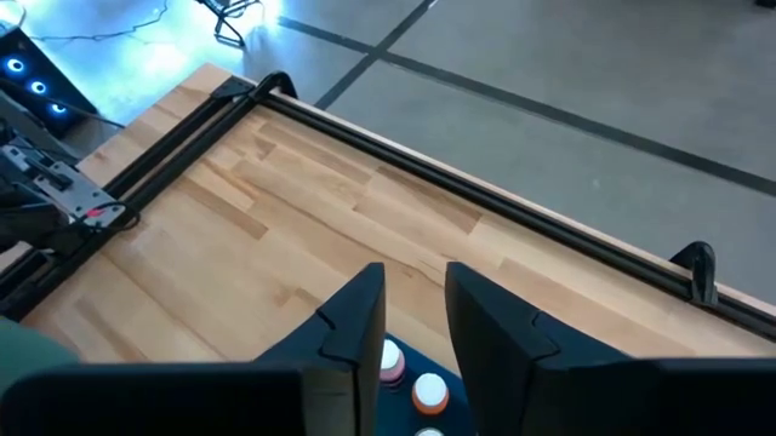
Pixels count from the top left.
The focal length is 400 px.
### left/right + up/down from the gripper axis to the white cap near <429, 388>
Measure in cm. Reply in plain English.
2.8 centimetres to the right and 20.9 centimetres down, then it's aligned.

### Give me the depth of the white cap near <429, 388>. Measure in cm. Reply in plain English.
Close to 34.6 centimetres.

